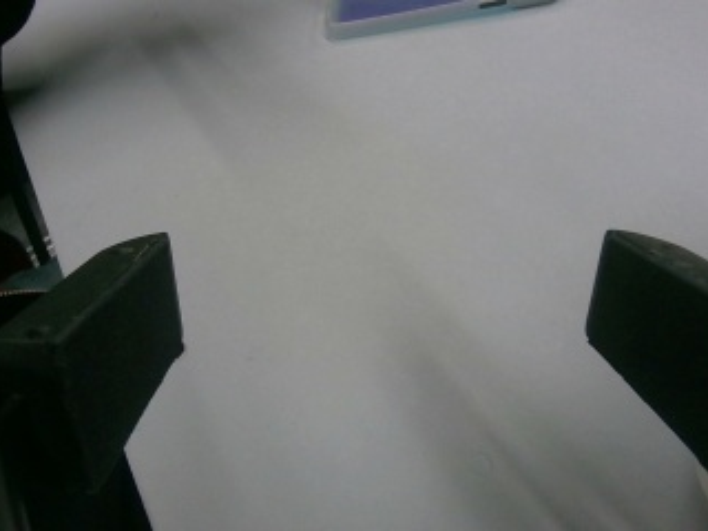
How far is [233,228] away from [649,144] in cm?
18.8

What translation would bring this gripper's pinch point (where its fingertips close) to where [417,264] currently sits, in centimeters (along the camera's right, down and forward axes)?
(1.8, -0.9, 8.3)

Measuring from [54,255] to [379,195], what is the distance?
0.621ft

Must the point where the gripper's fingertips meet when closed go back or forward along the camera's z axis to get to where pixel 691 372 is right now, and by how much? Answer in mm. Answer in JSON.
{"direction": "back", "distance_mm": 35}

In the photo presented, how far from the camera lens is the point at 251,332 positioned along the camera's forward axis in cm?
19.5

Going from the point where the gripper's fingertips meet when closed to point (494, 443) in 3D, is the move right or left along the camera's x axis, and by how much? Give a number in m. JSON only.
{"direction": "right", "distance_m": 0.037}

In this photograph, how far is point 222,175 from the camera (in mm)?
255

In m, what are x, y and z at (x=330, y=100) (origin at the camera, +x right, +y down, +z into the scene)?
(-0.013, -0.093, 0.271)

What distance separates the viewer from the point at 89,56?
373 millimetres

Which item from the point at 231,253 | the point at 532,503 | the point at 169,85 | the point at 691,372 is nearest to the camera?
the point at 691,372

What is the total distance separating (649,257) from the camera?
85 mm

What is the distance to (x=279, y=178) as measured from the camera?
0.24m

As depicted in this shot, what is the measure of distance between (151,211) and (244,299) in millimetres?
87

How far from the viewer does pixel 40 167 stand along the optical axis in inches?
11.72

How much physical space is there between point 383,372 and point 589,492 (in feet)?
0.24

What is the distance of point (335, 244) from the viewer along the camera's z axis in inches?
8.33

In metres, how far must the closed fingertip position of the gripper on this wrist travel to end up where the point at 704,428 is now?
0.06

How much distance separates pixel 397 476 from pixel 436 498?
0.54 inches

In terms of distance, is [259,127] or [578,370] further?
[259,127]

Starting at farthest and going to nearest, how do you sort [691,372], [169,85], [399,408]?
[169,85] > [399,408] > [691,372]

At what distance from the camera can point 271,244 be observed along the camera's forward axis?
22.0cm

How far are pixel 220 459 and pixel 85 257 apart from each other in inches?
5.36

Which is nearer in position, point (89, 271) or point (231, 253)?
point (89, 271)

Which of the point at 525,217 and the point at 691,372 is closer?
the point at 691,372

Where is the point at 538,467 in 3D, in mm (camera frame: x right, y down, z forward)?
(56, 61, 144)

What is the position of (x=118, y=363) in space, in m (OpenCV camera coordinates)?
(-0.037, 0.015, 0.074)

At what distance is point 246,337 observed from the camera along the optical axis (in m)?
0.19
